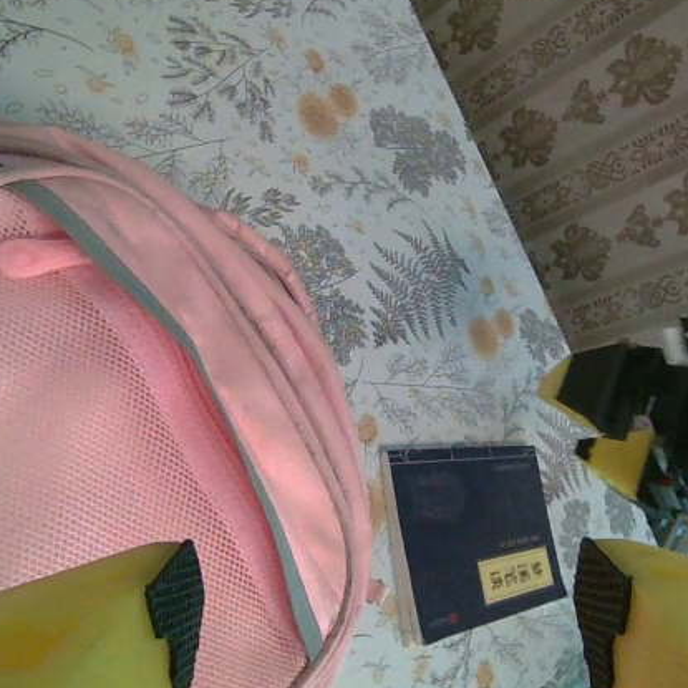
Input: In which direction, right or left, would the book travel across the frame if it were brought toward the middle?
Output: Left
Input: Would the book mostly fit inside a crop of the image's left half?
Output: No
